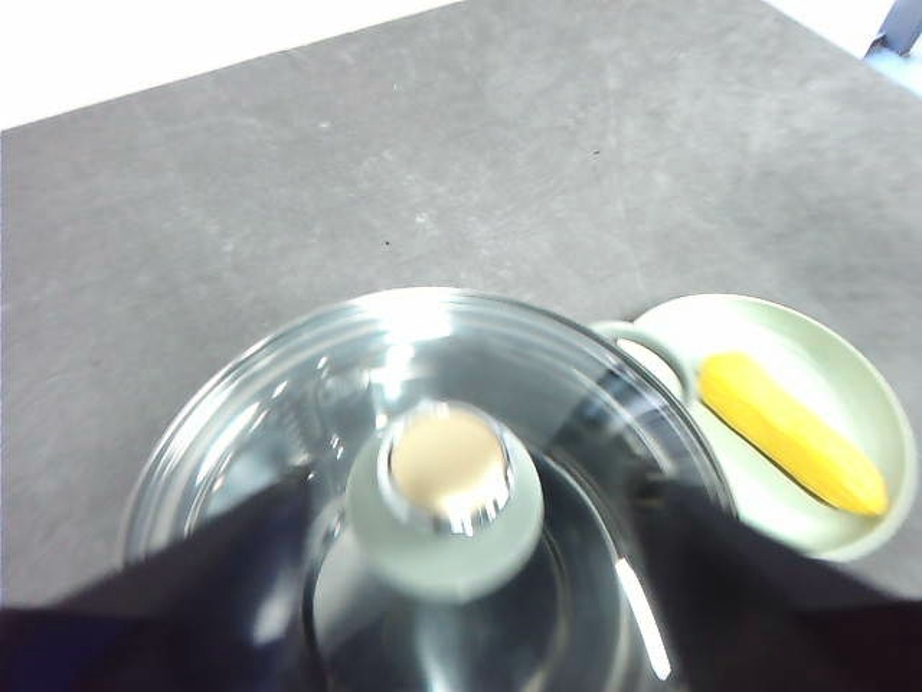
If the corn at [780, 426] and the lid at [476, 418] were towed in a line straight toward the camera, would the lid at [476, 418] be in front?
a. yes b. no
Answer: a
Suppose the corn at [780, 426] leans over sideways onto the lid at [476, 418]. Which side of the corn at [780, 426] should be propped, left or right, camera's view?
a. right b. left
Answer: b
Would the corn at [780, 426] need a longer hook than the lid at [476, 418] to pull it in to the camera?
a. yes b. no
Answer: a
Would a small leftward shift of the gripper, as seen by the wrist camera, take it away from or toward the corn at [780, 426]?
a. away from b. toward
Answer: a
